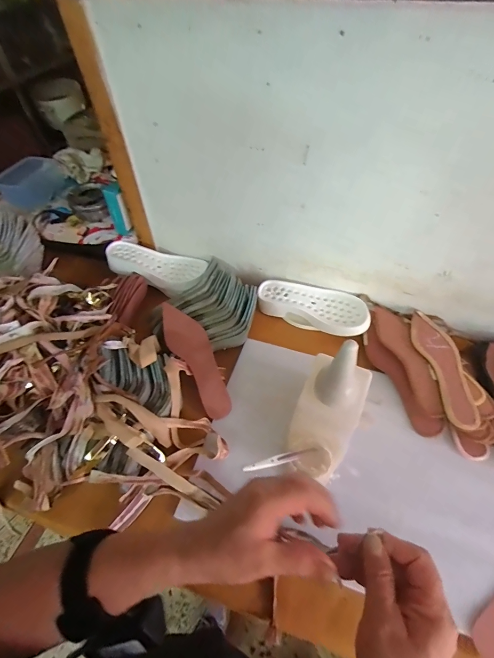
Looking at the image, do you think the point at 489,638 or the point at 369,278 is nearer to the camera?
the point at 489,638

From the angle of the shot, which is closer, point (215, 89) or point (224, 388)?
point (215, 89)

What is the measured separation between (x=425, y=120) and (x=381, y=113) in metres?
0.06

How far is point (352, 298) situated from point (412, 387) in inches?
8.97

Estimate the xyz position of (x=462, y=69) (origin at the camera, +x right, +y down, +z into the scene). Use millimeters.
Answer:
(275, -332, 417)

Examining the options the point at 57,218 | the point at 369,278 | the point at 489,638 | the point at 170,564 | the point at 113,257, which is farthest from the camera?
the point at 57,218

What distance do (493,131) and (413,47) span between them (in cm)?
15.7

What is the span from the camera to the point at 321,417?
1.731 feet

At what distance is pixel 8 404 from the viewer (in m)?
0.54

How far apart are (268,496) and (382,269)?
1.817 ft

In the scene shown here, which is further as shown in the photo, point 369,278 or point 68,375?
point 369,278

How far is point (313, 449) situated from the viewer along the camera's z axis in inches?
21.13

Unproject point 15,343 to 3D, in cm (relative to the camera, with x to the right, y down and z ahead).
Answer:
(-39.1, 2.5, 55.1)

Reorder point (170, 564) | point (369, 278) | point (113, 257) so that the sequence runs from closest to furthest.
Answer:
point (170, 564)
point (369, 278)
point (113, 257)

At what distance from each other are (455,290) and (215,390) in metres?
0.52

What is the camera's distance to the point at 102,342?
1.942 ft

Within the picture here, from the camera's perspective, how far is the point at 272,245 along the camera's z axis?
0.74 m

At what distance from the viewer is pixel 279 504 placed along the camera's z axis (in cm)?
25.5

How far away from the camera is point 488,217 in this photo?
534mm

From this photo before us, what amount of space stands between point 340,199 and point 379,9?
25.2cm

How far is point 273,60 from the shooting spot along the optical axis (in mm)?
466

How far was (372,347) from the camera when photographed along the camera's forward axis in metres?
0.69

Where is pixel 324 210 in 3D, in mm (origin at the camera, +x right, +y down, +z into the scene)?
(147, -227, 624)
